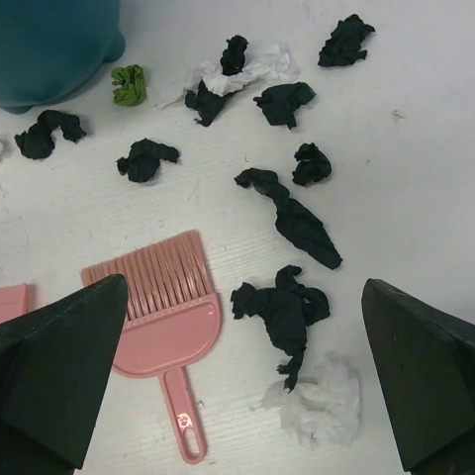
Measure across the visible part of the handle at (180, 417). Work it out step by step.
Physical size ≈ 2.3 cm
Opposite edges: (171, 420), (196, 413)
Apparent size = √((196 − 171)² + (420 − 413)²) = 26 px
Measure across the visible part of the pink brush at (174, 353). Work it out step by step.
Physical size ≈ 9.3 cm
Opposite edges: (120, 373), (216, 338)
Apparent size = √((216 − 120)² + (373 − 338)²) = 102 px
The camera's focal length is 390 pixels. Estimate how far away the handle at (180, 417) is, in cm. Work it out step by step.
Depth = focal length × physical size / apparent size = 390 × 2.3 / 26 = 34.5 cm
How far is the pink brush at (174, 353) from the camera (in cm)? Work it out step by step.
Depth = focal length × physical size / apparent size = 390 × 9.3 / 102 = 35.6 cm
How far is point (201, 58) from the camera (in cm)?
38.6
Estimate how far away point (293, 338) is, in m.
0.32
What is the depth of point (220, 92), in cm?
35.5
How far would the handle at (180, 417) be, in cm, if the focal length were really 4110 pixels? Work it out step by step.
Depth = focal length × physical size / apparent size = 4110 × 2.3 / 26 = 363.6 cm
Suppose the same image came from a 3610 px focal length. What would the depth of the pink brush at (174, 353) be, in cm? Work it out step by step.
Depth = focal length × physical size / apparent size = 3610 × 9.3 / 102 = 329.1 cm
